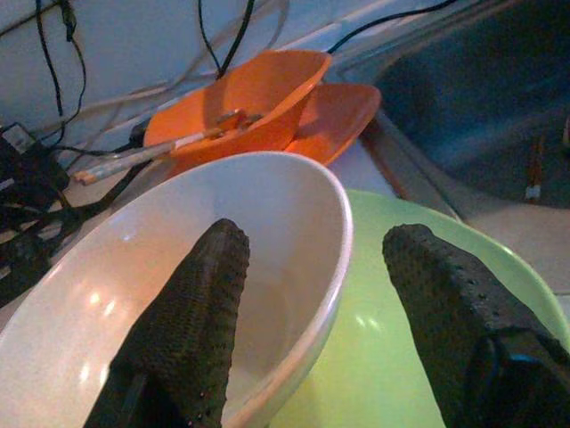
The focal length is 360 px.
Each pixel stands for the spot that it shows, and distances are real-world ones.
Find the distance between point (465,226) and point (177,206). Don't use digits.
Fifteen centimetres
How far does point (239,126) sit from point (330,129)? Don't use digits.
Eight centimetres
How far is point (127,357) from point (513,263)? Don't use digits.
Fifteen centimetres
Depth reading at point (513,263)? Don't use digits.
Fifteen centimetres
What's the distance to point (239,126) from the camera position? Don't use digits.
Thirty centimetres
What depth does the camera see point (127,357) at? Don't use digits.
Six centimetres
